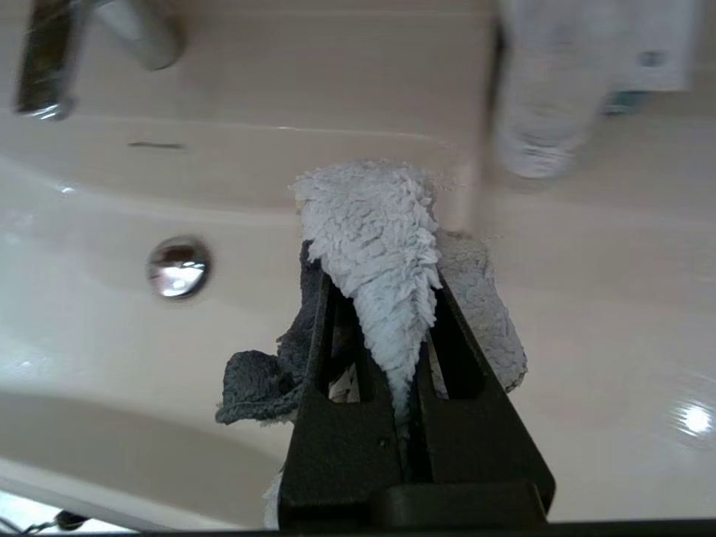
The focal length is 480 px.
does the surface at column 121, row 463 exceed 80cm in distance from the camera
no
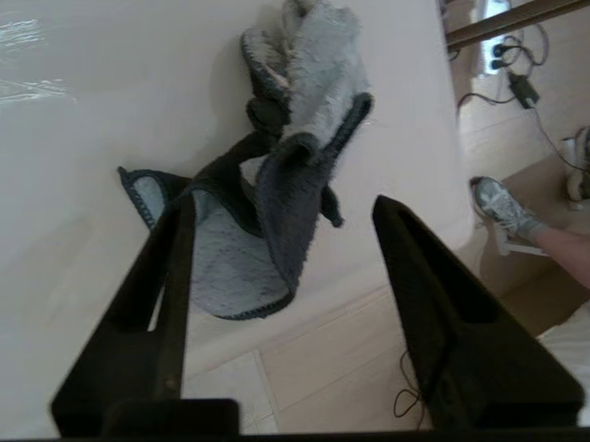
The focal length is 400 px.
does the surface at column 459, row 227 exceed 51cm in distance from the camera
no
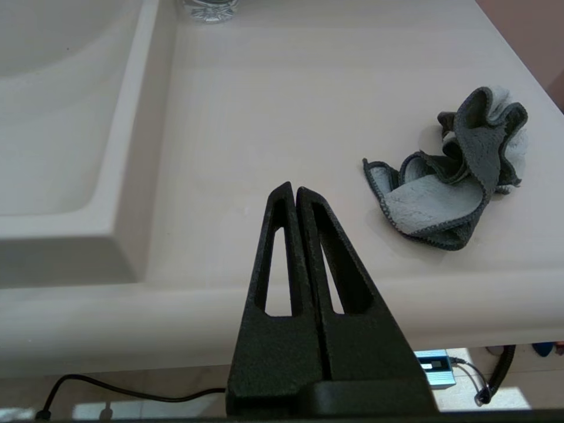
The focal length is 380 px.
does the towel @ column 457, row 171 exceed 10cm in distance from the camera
yes
